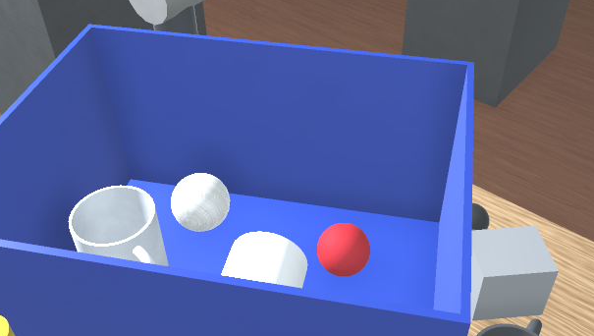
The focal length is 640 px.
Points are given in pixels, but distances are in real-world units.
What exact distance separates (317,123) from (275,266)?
0.179 meters

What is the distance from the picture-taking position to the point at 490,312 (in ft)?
2.098

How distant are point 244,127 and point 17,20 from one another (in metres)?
1.246

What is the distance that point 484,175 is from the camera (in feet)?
7.110

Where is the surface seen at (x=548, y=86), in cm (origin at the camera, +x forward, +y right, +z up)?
(255.3, 102.0, 32.8)

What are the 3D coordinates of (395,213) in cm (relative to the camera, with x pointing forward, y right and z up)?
(75.0, 11.6, -5.4)

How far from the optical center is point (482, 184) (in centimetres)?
213.5

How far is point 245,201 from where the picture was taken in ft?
2.550

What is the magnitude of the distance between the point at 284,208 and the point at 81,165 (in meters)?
0.237

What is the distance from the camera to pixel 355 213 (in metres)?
0.758

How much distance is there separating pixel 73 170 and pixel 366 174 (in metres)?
0.318

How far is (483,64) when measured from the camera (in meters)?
2.381

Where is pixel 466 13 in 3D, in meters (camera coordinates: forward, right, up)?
(2.311, 0.625, 0.568)

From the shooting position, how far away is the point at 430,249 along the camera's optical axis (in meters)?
0.715

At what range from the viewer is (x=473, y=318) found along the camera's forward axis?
2.112 ft

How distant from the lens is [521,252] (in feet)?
2.037

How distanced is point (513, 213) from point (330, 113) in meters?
0.264

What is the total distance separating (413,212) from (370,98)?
0.544ft
